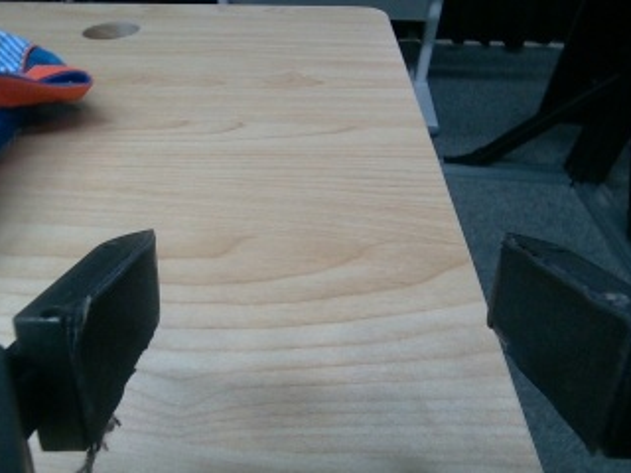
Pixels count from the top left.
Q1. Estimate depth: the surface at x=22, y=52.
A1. 247 millimeters

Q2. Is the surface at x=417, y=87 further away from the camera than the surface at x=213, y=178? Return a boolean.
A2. true

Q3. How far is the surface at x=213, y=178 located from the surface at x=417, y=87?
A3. 1565 millimeters

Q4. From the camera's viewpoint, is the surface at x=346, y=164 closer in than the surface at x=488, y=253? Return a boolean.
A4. true

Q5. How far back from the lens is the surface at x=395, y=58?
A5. 335 millimeters

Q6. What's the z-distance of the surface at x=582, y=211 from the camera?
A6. 1168 millimeters

